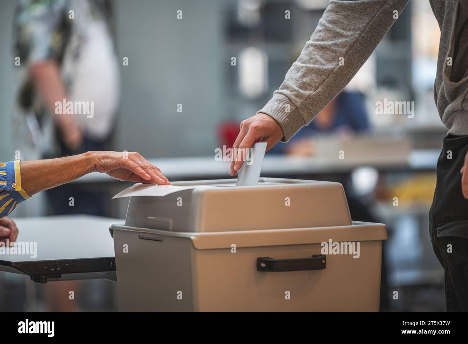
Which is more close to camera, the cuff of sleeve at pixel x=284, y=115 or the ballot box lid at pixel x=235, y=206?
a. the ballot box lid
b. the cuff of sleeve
a
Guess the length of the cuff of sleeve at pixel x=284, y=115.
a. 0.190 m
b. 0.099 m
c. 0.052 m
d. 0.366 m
b
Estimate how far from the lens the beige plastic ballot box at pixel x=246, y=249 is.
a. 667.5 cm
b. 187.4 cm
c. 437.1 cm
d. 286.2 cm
b
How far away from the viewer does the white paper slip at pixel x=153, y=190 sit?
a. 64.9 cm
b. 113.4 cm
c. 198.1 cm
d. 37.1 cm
c
